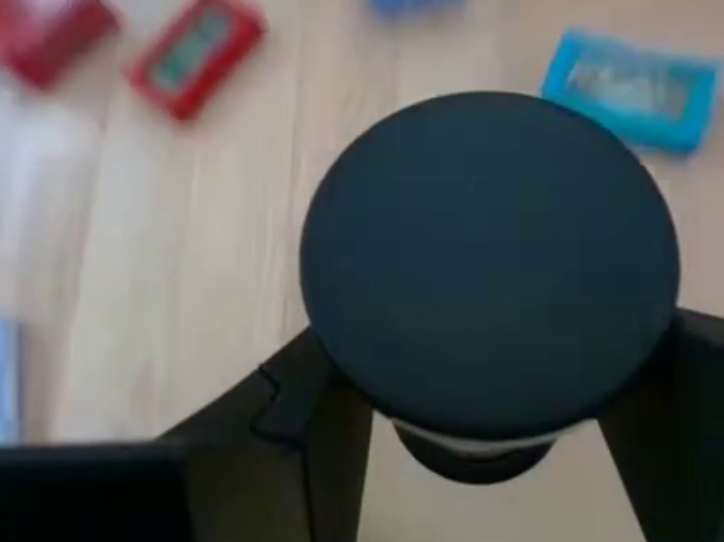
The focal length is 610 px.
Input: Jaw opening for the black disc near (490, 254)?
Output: A grasp on the black disc near (490, 254) requires a jaw opening of about 4.5 centimetres.
